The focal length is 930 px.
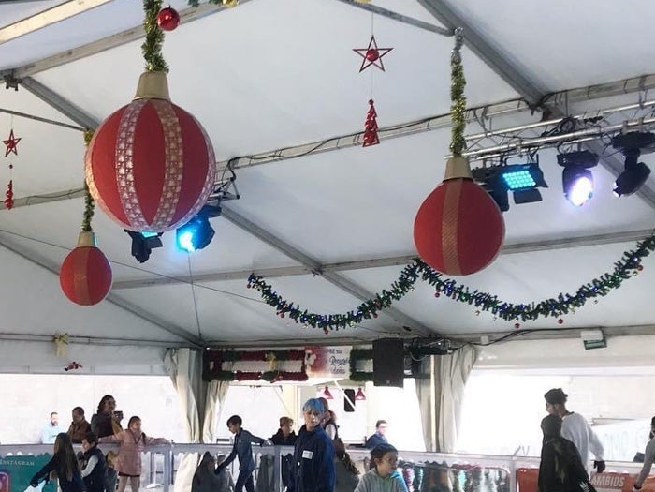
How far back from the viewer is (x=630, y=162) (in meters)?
7.02

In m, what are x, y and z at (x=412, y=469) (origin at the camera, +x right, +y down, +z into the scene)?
(0.92, 2.44, 10.13)

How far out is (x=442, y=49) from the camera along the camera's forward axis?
276 inches

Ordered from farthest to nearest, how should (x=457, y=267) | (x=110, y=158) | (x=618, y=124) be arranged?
(x=618, y=124)
(x=457, y=267)
(x=110, y=158)

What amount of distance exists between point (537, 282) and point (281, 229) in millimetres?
2910

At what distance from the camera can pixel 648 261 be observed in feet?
30.6

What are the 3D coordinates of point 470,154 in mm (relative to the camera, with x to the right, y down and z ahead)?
(1164, -747, 7756)

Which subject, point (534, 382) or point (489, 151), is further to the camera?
point (534, 382)

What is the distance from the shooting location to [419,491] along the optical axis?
9.98 m

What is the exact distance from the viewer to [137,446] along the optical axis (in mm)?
10726

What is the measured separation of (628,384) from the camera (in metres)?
21.1

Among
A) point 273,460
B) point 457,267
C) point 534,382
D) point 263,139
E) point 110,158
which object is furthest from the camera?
point 534,382

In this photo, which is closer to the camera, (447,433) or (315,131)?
(315,131)

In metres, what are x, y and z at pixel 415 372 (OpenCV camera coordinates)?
(1.20, 1.72, 12.71)

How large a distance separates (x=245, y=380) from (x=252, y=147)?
6.27 m

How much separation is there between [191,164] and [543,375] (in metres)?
9.71

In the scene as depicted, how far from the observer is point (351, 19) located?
22.5 ft

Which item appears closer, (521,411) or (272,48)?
(272,48)

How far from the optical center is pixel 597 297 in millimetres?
10175

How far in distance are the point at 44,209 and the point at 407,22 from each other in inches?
259

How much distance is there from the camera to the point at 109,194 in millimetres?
2939

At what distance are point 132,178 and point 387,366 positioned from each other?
33.0ft

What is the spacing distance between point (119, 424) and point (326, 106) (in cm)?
518
